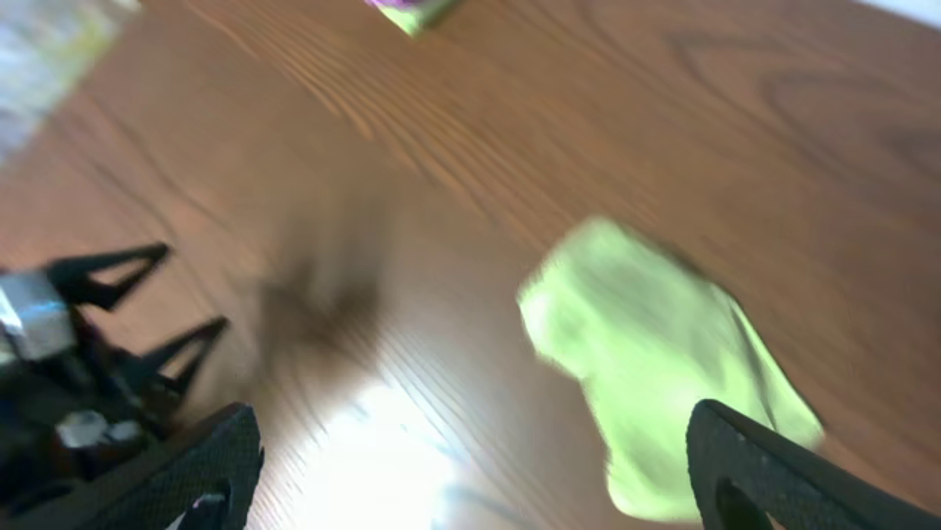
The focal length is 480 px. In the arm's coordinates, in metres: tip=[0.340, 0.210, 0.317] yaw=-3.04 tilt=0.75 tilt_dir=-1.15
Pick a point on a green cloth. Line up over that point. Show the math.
Green cloth: pixel (635, 324)
Going straight down, the gripper lands at: (577, 410)
Gap right in the picture ≈ 0.052 m
Gap up in the picture ≈ 0.070 m
Picture right, in the arm's axes = (cos(yaw), sin(yaw)) = (cos(-3.04), sin(-3.04)) = (-0.995, -0.101)
Picture up, in the arm's axes = (-sin(yaw), cos(yaw)) = (0.101, -0.995)
Move = gap right × picture right + gap up × picture up = 0.052 × (-0.995, -0.101) + 0.070 × (0.101, -0.995) = (-0.045, -0.075) m
Goal = tip + move = (0.340, 0.210) + (-0.045, -0.075) = (0.295, 0.135) m
Distance to move = √((-0.045)² + (-0.075)²) = 0.087 m
Lined up before the move (within 0.02 m)? 0.087 ≥ 0.02, so no
